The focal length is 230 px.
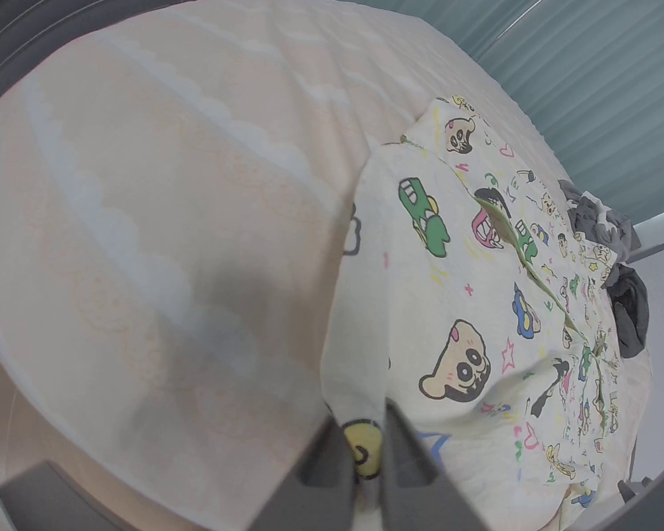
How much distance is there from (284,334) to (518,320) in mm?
160

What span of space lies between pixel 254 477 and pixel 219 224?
0.314 ft

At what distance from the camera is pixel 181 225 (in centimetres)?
8.1

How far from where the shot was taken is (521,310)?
0.444ft

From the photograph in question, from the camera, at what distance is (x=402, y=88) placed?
0.204 metres

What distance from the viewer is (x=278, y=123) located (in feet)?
0.383

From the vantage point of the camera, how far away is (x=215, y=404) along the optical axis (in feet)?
0.219

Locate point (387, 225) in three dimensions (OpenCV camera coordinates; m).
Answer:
(0.024, -0.017, 0.098)

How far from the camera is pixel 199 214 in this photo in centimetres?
8.5

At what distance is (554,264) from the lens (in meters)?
0.211

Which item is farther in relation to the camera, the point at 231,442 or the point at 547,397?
the point at 547,397

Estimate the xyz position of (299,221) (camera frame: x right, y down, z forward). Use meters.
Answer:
(-0.014, -0.019, 0.099)

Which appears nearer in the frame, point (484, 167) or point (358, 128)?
point (358, 128)

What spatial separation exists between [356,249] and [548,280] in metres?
0.253

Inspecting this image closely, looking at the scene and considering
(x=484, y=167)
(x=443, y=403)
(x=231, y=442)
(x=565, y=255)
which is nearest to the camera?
(x=231, y=442)

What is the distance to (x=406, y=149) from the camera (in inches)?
5.26

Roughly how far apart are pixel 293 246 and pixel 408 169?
85mm

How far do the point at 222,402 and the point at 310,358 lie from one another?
0.035m

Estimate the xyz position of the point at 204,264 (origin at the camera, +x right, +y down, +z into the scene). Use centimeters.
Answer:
(-4.6, -0.1, 8.0)

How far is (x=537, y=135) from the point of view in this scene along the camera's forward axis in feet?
2.143

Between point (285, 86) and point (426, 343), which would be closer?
point (426, 343)

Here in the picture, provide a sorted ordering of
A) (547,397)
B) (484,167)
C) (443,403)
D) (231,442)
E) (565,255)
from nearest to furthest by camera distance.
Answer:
(231,442)
(443,403)
(547,397)
(484,167)
(565,255)

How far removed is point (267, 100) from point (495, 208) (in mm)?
183
